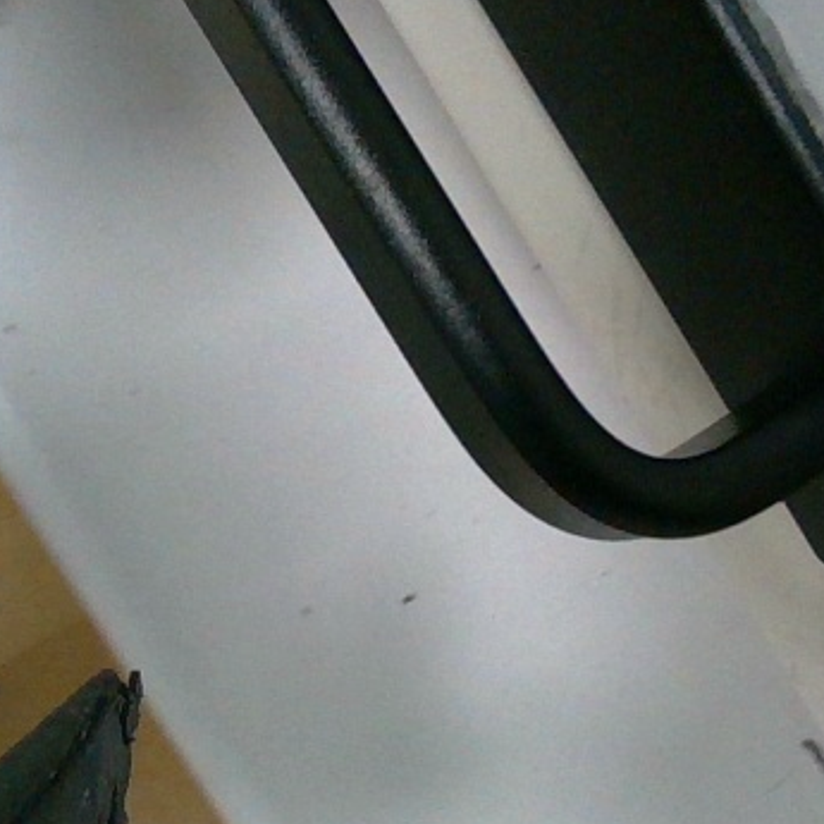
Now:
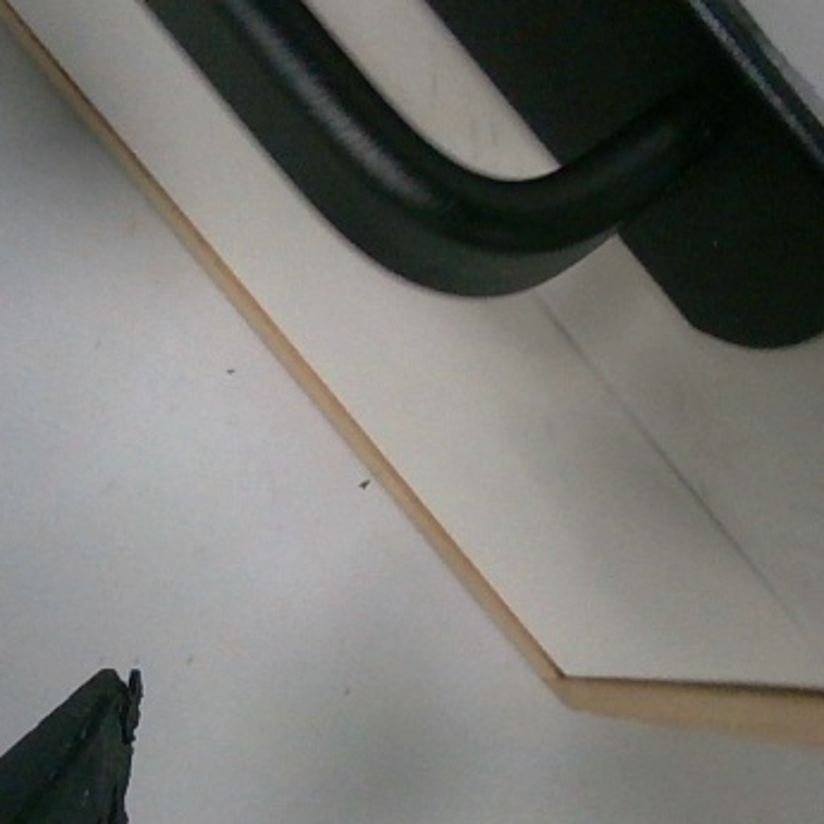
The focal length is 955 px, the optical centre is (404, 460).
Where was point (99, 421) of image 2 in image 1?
hidden
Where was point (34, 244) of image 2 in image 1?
hidden
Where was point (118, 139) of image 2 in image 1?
hidden
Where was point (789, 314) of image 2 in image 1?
on the gripper
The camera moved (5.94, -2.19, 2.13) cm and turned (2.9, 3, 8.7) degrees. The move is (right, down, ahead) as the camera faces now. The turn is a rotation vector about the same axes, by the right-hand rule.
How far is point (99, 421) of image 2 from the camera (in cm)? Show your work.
In image 1: hidden, so can't triangulate
Depth by eye ~ 23.4 cm
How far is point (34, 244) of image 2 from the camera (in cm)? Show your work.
In image 1: hidden, so can't triangulate
Depth by eye ~ 23.9 cm
